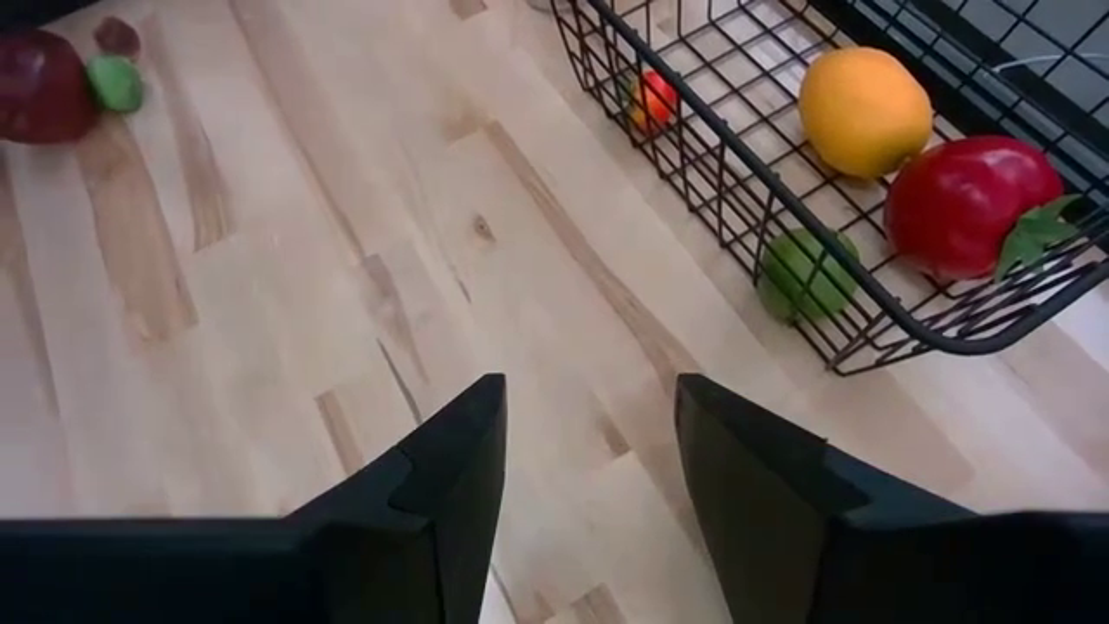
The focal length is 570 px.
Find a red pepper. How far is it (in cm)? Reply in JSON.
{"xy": [971, 198], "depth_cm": 25.0}
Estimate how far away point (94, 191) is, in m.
0.38
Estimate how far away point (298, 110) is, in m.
0.39
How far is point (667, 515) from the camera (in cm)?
26.7
